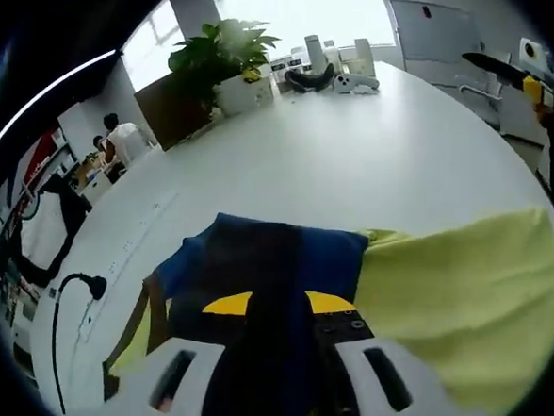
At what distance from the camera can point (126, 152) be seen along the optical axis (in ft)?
5.83

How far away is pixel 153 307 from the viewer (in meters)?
0.14

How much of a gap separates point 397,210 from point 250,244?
0.422 ft

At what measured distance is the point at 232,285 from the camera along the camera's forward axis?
0.434ft

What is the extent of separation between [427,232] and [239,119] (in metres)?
0.55

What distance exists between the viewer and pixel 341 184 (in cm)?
19.5

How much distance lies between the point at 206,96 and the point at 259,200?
22.61 inches

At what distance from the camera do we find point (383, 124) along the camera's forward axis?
0.881 ft

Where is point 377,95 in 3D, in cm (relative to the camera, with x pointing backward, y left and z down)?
(-39.5, -25.3, -28.3)

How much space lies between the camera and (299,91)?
0.59 m

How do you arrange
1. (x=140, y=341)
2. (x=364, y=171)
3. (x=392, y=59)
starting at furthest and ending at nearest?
(x=392, y=59)
(x=364, y=171)
(x=140, y=341)

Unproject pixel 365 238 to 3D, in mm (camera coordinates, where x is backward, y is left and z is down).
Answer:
(-124, -60, 21)

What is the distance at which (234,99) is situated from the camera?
0.57 m

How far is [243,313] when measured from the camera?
0.09 m

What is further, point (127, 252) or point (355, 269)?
point (127, 252)

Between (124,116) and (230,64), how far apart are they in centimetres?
447.7

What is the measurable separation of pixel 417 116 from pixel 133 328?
1.658 feet

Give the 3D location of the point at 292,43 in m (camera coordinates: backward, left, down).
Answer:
(-1.594, -0.157, -1.770)

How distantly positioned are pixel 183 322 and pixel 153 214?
21.9 centimetres

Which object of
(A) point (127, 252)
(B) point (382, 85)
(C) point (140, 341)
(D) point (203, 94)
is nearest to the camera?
(C) point (140, 341)

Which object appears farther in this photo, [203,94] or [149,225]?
[203,94]

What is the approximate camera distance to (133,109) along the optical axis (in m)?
2.92
